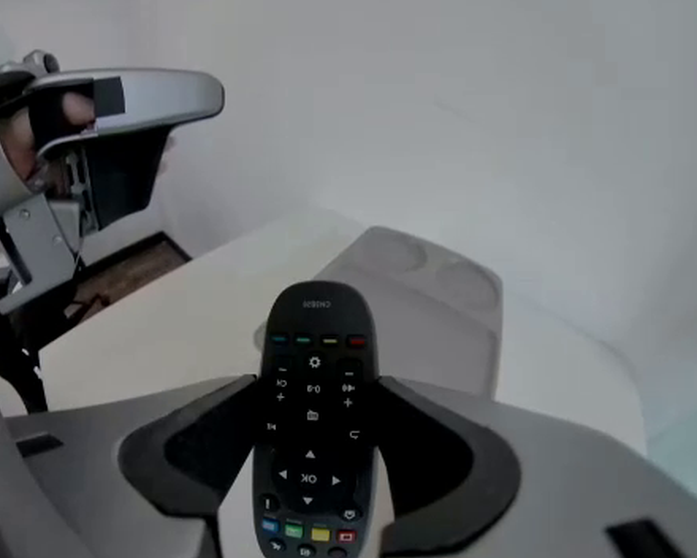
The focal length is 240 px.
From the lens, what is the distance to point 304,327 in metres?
0.107

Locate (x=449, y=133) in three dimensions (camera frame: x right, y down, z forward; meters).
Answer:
(0.166, -0.227, 0.335)

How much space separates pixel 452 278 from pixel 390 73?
34.6 centimetres

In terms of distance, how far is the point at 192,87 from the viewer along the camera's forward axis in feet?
0.283

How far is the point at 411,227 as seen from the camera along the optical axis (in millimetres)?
459

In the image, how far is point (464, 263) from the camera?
304 millimetres

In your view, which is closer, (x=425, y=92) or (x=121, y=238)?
(x=425, y=92)

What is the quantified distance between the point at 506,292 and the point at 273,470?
1.522 ft

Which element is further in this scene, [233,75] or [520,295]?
[233,75]

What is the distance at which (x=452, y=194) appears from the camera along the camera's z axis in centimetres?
38.5

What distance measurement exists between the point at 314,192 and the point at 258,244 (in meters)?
0.213

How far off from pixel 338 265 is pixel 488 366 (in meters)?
0.181

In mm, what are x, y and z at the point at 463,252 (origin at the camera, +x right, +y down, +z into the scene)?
(212, -46, 426)

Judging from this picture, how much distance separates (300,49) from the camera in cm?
36.2

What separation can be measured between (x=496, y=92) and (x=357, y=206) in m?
0.329

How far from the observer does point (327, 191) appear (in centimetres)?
52.3

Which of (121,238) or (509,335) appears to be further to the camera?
(121,238)

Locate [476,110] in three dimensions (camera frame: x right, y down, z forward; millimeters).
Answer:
(199, -247, 295)

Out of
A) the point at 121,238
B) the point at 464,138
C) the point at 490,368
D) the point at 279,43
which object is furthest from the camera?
the point at 121,238

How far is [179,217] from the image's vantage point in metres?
1.116

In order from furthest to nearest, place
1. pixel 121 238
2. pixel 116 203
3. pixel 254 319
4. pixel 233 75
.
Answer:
pixel 121 238 > pixel 233 75 > pixel 254 319 > pixel 116 203

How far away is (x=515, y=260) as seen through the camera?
0.378m

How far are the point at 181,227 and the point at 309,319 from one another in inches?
57.01
